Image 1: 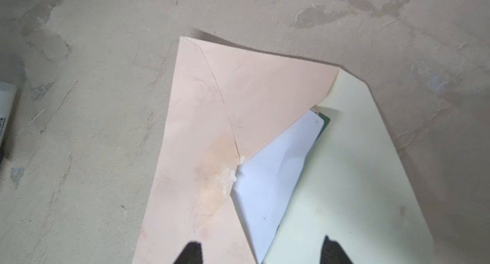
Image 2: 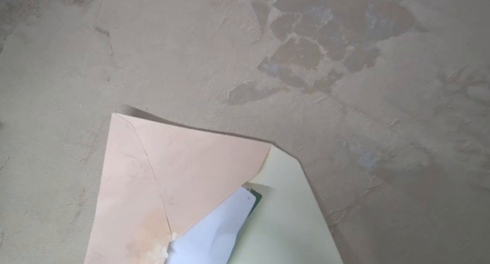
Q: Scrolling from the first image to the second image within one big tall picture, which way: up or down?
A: up
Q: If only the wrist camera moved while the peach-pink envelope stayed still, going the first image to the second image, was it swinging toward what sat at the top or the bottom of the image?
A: the top
